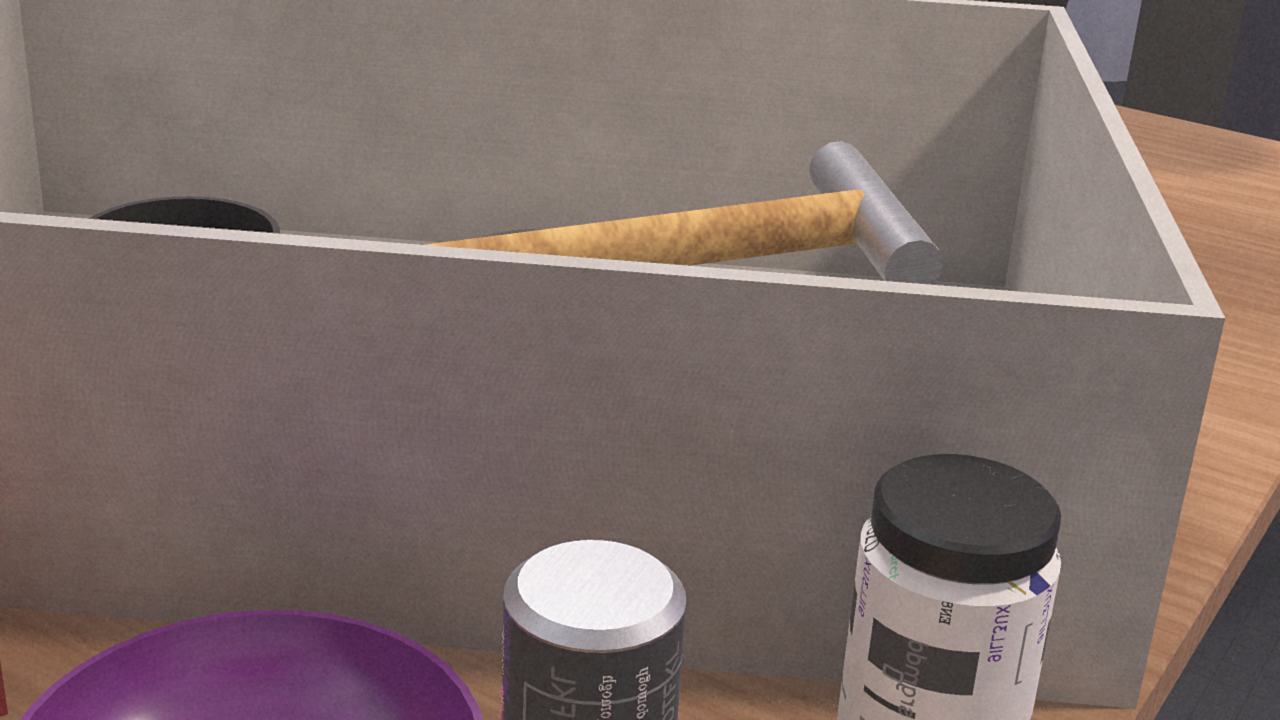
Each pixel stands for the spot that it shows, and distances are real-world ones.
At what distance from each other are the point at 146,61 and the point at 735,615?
53.7cm

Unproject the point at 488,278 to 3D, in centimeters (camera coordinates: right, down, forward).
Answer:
(-5.4, -2.9, 61.1)

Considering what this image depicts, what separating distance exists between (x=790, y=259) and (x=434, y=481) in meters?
0.421

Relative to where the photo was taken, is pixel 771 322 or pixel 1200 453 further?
pixel 1200 453

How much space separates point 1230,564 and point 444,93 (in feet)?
1.646

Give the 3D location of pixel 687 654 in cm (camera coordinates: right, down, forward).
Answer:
(1.9, 11.6, 67.8)

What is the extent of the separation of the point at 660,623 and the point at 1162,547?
0.244m

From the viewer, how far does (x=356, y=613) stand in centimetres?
68.2

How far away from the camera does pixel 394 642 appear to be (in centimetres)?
62.4

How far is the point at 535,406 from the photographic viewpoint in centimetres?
63.3

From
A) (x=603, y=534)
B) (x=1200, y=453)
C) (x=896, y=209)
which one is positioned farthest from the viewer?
(x=1200, y=453)

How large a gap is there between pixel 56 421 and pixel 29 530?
53mm

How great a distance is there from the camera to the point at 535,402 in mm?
632

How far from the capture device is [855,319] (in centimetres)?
60.7

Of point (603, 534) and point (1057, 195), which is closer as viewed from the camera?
point (603, 534)

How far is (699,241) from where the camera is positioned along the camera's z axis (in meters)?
0.767

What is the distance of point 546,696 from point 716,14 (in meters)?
0.558

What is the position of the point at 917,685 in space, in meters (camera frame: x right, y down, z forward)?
(0.092, 0.108, 0.572)

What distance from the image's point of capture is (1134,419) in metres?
0.616

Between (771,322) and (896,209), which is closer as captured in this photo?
(771,322)

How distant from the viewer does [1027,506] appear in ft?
1.874

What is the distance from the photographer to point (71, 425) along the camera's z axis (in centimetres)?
65.2

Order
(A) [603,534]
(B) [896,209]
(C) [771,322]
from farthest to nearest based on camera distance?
(B) [896,209] > (A) [603,534] > (C) [771,322]
